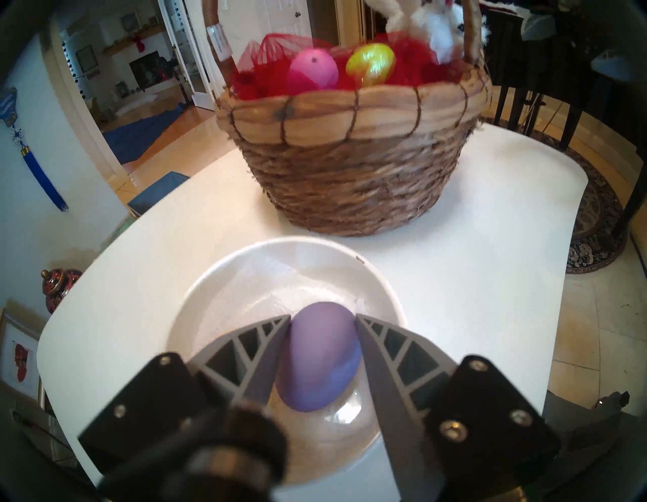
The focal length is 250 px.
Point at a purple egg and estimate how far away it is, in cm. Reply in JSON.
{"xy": [320, 354], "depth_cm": 11.4}
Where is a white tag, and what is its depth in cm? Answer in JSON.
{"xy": [218, 42], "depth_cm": 18.2}
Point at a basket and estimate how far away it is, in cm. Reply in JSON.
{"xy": [353, 167], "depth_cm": 16.3}
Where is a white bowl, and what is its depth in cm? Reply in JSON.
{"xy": [210, 297], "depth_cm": 16.2}
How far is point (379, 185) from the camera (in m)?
0.18
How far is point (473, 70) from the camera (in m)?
0.17
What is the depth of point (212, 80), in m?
2.73
